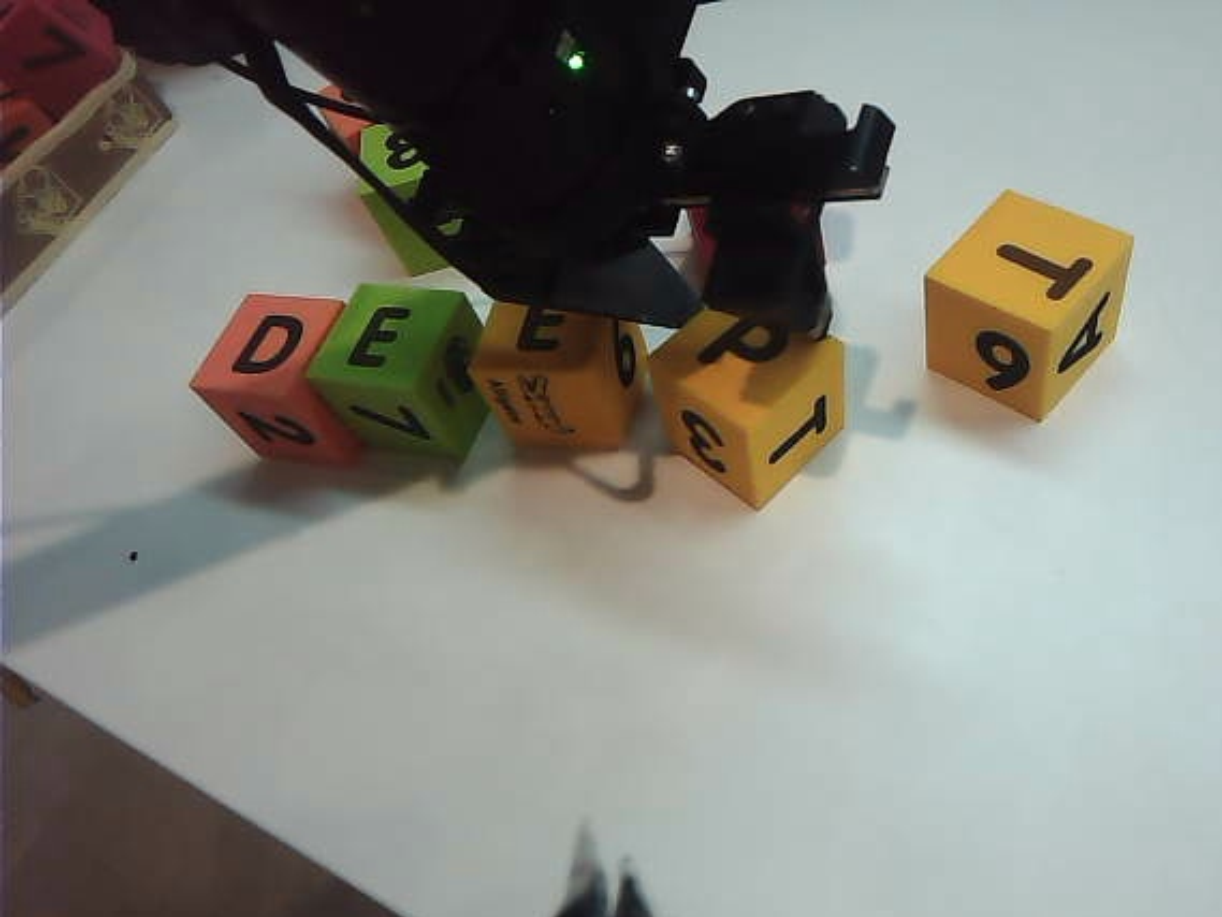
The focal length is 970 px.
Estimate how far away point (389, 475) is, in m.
0.42
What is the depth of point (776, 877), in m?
0.29
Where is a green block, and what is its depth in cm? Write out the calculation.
Location: (389, 366)
Opposite edges: (389, 446), (411, 289)
Size in pixels = √((411 − 389)² + (446 − 289)²) = 159 px
Physical size ≈ 6.6 cm
Distance = focal length × physical size / size in pixels = 970 × 6.6 / 159 = 40.3 cm
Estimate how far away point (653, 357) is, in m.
0.35
